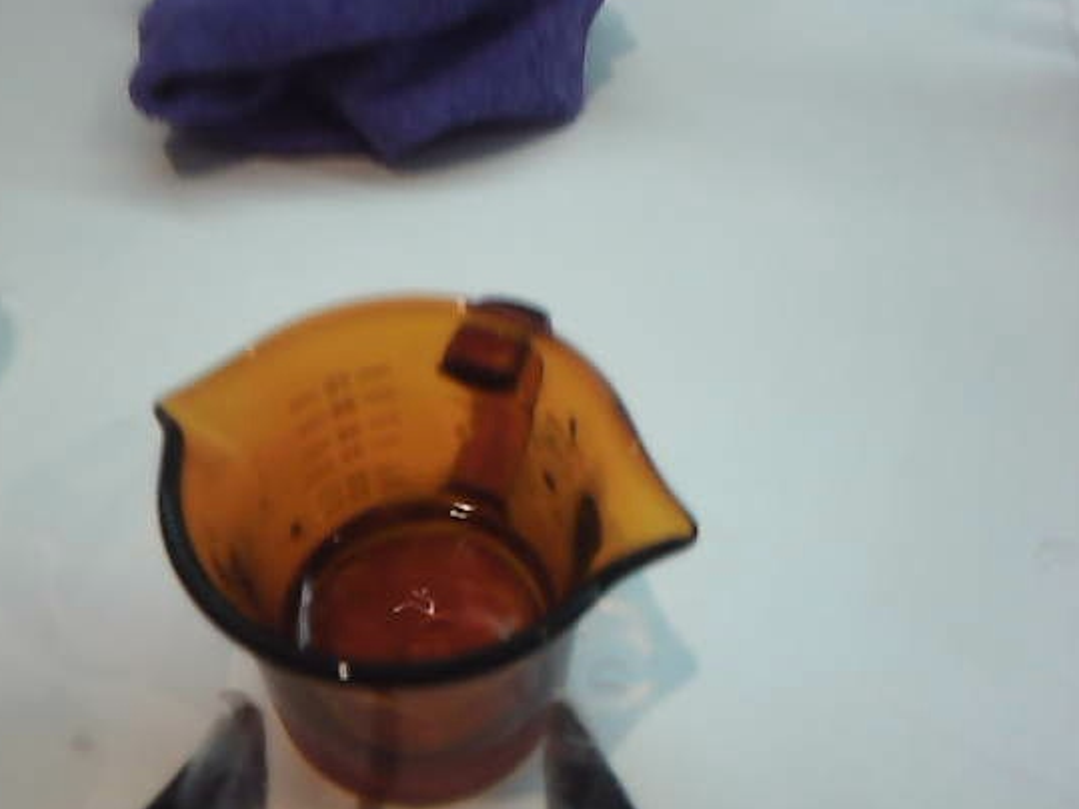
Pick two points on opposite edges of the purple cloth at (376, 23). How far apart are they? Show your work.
Real size: about 12.1 cm
Endpoints: (141, 23), (589, 23)
Apparent size = 589 - 141 = 448 px
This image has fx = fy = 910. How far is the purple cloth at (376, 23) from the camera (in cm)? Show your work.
Depth = focal length * real size / apparent size = 910 * 12.1 / 448 = 24.6 cm
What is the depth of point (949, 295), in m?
0.226
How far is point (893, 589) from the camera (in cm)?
17.1
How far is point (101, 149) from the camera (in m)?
0.257
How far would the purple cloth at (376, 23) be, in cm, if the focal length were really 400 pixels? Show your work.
Depth = focal length * real size / apparent size = 400 * 12.1 / 448 = 10.8 cm
